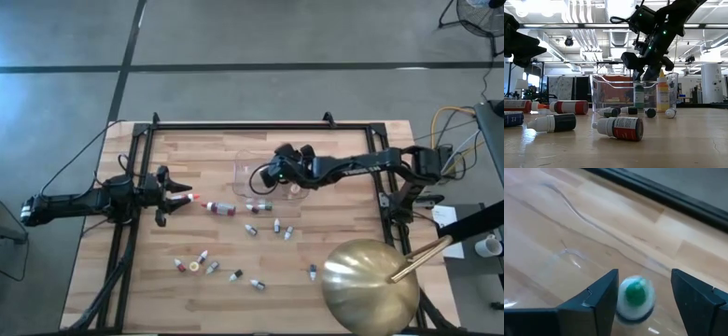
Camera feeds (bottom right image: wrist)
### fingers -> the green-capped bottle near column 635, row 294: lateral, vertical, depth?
About 9 millimeters to the left, 9 millimeters down and 9 millimeters back.

